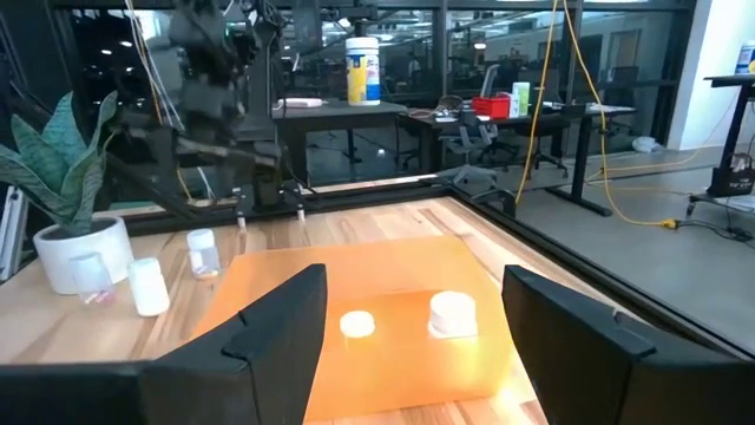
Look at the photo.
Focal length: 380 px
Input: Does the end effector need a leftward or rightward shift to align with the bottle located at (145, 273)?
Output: left
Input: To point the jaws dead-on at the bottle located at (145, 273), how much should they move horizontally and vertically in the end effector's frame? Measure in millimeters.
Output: left by 278 mm and down by 155 mm
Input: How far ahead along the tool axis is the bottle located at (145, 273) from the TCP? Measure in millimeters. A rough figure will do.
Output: 277 mm
